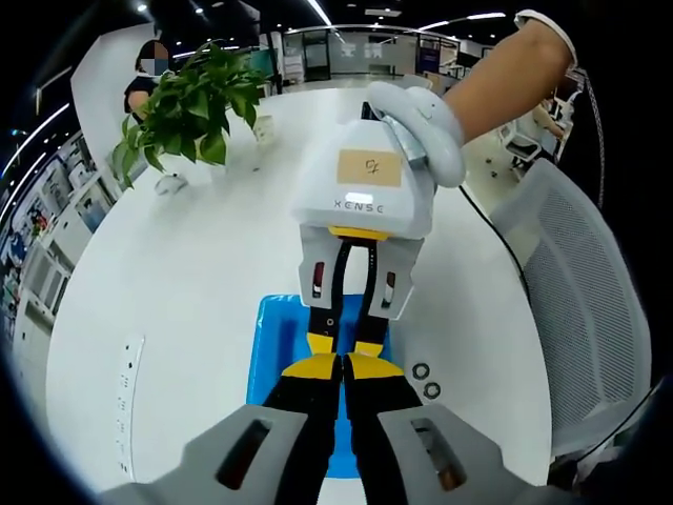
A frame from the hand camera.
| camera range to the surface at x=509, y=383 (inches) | 6.7 |
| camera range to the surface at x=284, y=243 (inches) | 12.7 |
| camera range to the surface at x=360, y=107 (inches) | 32.1 |
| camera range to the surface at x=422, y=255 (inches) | 11.7 |
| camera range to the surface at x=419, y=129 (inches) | 3.0 |
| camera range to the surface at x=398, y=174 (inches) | 3.1 |
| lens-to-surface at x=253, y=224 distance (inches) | 13.9 |
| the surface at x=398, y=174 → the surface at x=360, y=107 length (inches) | 37.5 |
